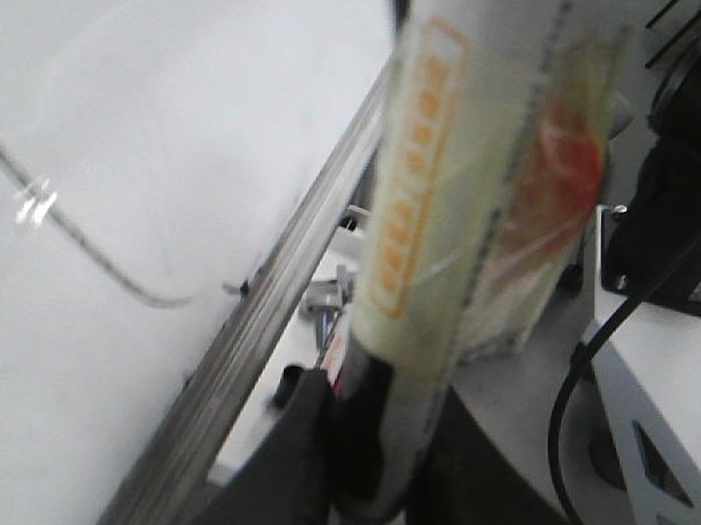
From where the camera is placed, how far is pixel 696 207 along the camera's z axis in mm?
369

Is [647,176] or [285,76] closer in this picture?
[285,76]

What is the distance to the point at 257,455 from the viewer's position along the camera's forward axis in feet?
0.28

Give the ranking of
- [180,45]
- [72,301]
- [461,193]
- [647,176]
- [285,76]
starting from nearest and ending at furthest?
[461,193] → [72,301] → [180,45] → [285,76] → [647,176]

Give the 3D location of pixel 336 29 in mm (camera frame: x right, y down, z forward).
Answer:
(-7, -120, 335)

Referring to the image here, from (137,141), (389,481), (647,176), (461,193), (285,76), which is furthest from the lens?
(647,176)

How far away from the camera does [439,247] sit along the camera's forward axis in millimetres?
63

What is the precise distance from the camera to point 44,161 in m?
0.19

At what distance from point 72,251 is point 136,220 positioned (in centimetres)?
2.5

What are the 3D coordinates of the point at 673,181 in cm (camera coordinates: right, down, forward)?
(18.5, -4.6, 37.0)

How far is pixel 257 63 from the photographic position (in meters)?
0.28

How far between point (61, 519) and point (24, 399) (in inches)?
1.22

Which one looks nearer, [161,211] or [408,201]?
[408,201]

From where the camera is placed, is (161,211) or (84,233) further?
(161,211)

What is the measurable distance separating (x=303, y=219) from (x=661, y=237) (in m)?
0.24

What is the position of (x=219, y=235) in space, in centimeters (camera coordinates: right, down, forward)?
(-4.7, -1.0, 23.7)

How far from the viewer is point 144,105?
8.66 inches

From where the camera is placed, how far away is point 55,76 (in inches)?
7.68

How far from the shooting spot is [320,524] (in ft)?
0.26

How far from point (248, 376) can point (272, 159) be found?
3.64 inches

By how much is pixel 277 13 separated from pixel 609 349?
283 mm

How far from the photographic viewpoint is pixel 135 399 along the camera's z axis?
7.67 inches
